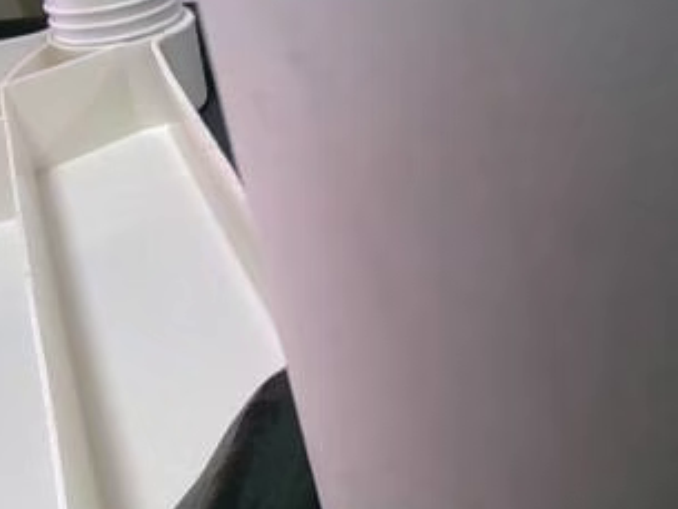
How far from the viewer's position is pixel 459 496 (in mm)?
51

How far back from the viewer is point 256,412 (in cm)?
7.3

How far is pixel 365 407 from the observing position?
0.172 ft

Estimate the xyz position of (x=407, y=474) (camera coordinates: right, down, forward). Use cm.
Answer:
(0.4, 1.3, 5.2)

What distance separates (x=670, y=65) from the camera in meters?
0.043

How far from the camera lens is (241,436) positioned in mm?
71

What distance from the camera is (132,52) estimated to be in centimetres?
33.1

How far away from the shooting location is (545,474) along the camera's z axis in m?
0.049

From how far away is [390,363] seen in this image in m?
0.051

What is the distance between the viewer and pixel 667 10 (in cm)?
4.2
